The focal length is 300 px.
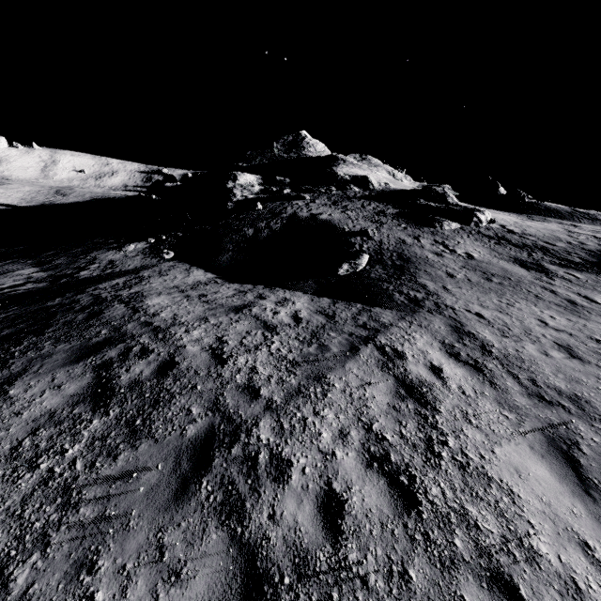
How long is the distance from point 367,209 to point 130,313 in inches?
855

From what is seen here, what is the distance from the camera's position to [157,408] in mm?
5152

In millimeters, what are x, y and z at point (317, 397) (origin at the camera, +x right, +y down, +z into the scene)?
(317, 1775, 5488)

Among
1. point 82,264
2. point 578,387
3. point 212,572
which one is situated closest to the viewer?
point 212,572

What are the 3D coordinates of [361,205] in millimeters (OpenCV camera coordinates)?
(5458, -8589, 27078)

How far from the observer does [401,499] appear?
13.1 feet

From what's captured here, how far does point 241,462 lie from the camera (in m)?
4.24

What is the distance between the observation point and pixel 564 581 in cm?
338

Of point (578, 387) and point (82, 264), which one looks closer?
point (578, 387)

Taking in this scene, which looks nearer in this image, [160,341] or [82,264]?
[160,341]

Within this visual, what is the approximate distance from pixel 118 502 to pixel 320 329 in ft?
19.0

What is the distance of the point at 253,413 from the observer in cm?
504

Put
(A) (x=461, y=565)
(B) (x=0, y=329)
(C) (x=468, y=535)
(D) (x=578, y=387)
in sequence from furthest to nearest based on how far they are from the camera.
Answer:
(B) (x=0, y=329) > (D) (x=578, y=387) > (C) (x=468, y=535) > (A) (x=461, y=565)

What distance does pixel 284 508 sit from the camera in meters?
3.77

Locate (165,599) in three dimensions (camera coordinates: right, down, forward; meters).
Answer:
(-1.33, 2.95, 2.96)

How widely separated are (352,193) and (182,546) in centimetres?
3171

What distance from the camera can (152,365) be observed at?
6.21m

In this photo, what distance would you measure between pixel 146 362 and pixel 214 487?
340 centimetres

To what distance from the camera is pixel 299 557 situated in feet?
11.0

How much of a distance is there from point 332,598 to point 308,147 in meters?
52.5

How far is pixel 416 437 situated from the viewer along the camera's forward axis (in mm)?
4973

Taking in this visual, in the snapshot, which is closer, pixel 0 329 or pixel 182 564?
pixel 182 564

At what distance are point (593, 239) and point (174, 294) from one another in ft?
91.6
